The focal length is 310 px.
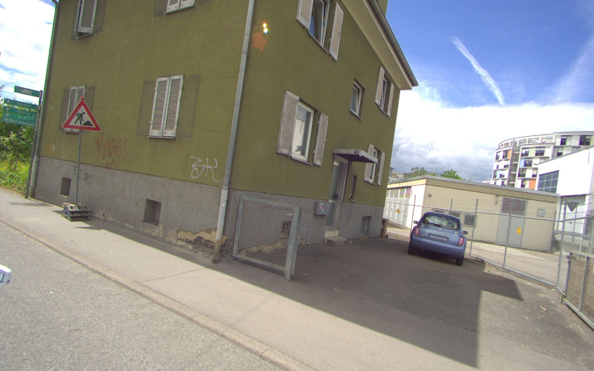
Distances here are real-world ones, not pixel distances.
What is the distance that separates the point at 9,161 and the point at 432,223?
19.0 metres

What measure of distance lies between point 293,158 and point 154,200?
322 cm

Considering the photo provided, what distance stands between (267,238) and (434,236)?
588 cm

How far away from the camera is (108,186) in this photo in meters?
7.86

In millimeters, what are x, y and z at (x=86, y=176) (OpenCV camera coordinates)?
(-5878, -476, 8462)

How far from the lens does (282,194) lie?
683 cm

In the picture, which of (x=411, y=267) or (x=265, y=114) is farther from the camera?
(x=411, y=267)

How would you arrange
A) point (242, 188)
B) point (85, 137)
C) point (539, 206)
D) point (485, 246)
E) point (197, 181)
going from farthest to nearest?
point (539, 206)
point (485, 246)
point (85, 137)
point (197, 181)
point (242, 188)

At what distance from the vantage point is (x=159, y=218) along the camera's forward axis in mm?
7127

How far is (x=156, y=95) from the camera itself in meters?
7.01

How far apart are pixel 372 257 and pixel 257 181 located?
166 inches

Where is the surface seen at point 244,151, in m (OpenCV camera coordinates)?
(-0.98, -0.76, 5.62)

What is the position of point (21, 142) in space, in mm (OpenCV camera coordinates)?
(-14772, -2646, 16272)

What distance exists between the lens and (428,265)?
8741mm

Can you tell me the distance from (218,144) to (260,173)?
95 centimetres

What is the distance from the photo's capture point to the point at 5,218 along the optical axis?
7060 mm

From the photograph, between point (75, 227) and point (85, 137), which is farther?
point (85, 137)

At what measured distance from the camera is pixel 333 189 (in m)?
9.48

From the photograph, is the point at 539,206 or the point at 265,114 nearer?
the point at 265,114

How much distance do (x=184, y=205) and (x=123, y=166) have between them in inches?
98.8

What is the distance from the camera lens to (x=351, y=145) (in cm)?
974

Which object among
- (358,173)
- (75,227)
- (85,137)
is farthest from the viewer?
(358,173)

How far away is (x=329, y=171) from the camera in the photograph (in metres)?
8.59
